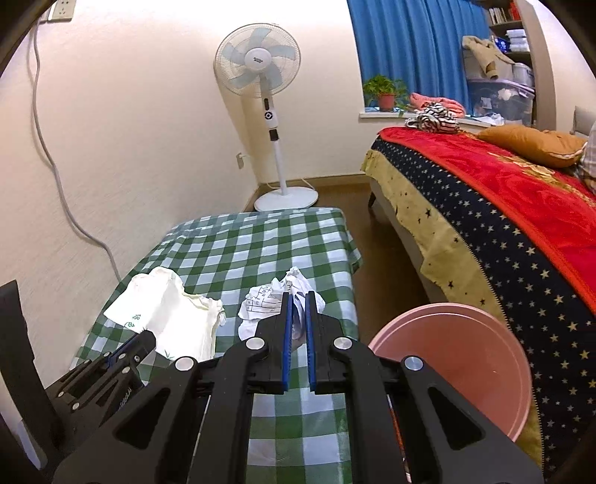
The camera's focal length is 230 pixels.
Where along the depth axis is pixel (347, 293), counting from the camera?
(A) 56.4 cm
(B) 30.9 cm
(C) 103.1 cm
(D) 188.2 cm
B
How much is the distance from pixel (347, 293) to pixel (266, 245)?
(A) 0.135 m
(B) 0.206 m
B
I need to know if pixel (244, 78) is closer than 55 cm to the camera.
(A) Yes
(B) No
B
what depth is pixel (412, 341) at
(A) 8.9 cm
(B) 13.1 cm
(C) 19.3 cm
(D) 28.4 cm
D
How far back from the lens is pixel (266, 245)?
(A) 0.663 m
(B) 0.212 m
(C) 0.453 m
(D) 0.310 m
C
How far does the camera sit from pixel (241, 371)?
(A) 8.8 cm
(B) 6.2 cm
B
